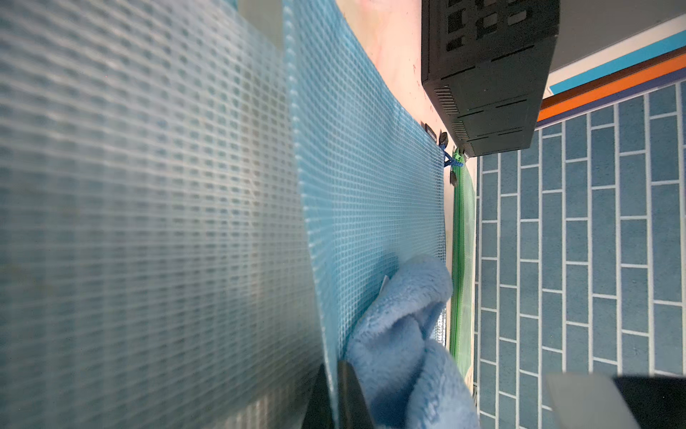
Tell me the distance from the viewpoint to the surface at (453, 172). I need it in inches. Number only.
12.6
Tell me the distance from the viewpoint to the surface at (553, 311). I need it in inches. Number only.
21.8
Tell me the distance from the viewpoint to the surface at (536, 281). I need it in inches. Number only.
22.6
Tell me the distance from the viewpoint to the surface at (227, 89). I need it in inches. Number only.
2.4
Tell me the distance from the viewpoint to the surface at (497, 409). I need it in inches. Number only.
24.2
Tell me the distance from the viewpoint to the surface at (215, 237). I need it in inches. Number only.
2.4
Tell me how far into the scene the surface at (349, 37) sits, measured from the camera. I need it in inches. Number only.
4.1
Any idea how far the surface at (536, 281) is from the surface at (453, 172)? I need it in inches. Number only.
17.8
